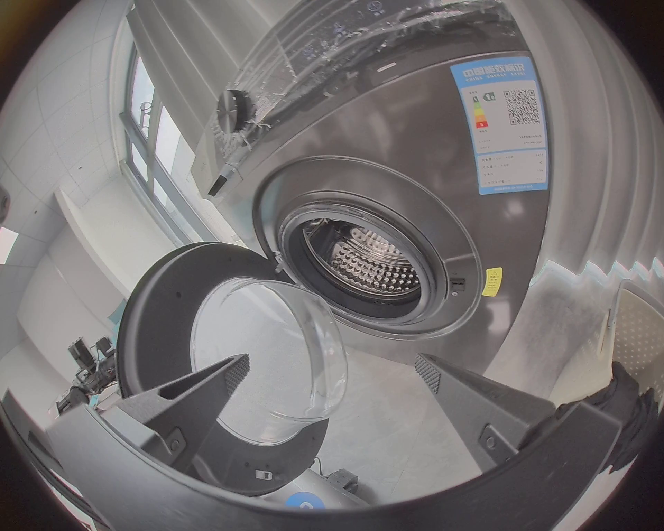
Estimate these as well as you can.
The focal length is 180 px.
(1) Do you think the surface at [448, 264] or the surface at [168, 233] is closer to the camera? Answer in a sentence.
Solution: Of the two, the surface at [448, 264] and the surface at [168, 233], the one nearest the camera is the surface at [448, 264].
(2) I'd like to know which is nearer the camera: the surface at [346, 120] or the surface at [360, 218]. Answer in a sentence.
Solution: Of the surface at [346, 120] and the surface at [360, 218], the lower depth value goes to the surface at [346, 120].
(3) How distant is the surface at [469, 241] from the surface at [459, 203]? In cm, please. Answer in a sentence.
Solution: The distance of the surface at [459, 203] from the surface at [469, 241] is about 4.7 cm.
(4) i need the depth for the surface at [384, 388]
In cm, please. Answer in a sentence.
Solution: Looking through the camera, the surface at [384, 388] is about 55.1 cm away.
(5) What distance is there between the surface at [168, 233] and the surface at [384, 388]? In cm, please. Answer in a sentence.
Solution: Measured in 3D, the distance from the surface at [168, 233] to the surface at [384, 388] is 435.9 cm.
